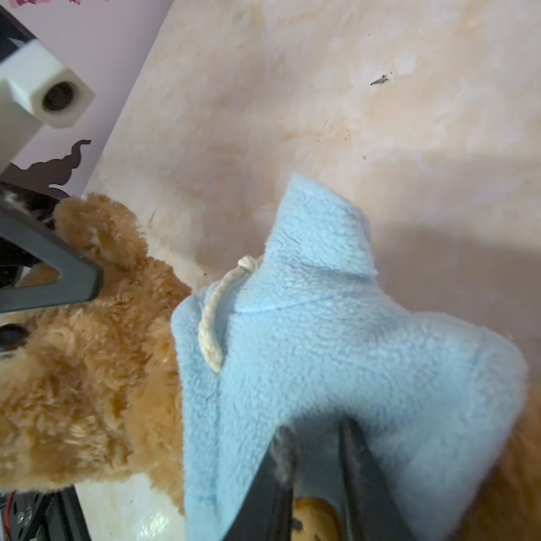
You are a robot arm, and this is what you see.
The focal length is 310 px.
With 6.3 cm more along my pointing direction, would I still be short of the teddy bear at (71,414)? Answer yes or no.
No
How far is the eye at (6,339) from my fingertips?
It's 16.0 cm.
Tell me whether the teddy bear at (71,414) sits left of the fingers. Answer yes or no.
Yes
